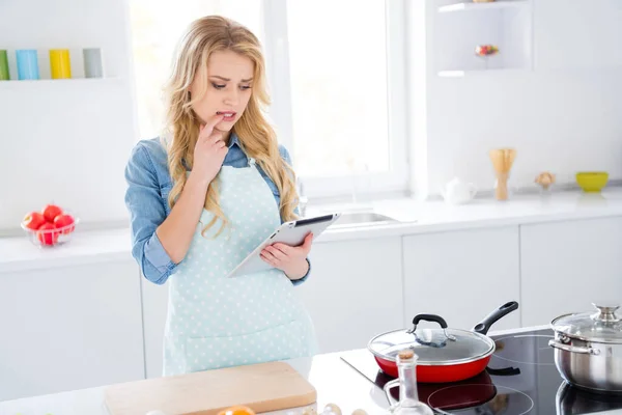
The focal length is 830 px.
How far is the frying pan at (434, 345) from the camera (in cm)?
164.5
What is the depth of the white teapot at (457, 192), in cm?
383.4
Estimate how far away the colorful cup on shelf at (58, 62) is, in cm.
334.2
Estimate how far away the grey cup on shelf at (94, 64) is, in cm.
337.9
